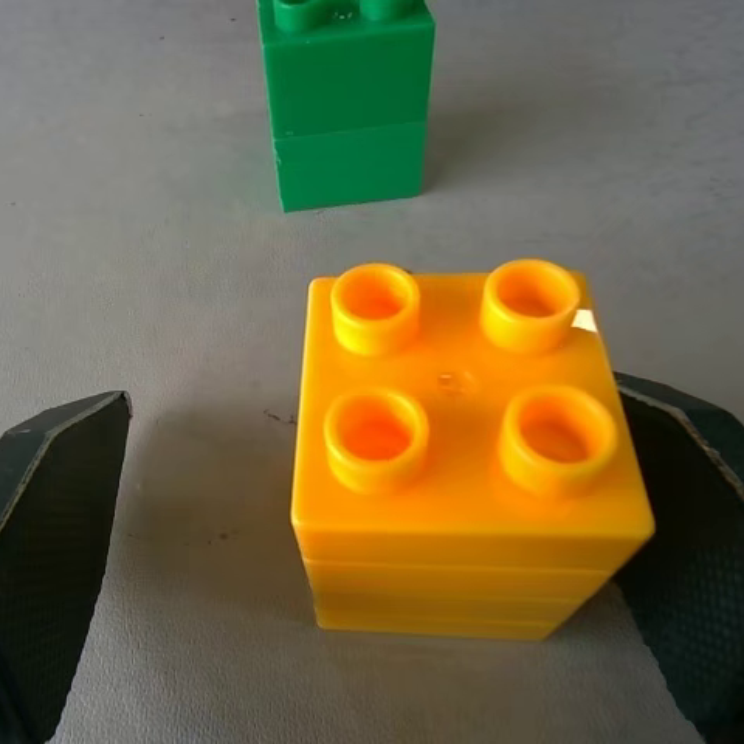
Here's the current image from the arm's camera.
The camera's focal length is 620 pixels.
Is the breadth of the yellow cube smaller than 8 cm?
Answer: Yes
